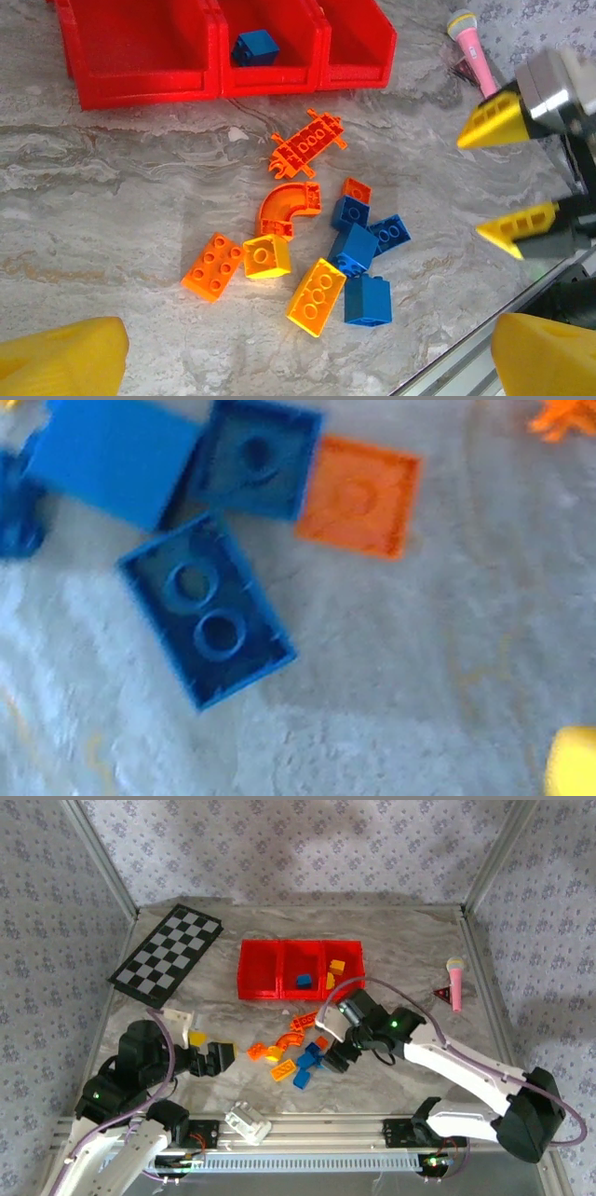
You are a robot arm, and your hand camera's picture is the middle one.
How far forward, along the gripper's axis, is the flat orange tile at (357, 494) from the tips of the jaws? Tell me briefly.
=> 4.6 inches.
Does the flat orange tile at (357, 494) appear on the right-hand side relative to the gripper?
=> yes
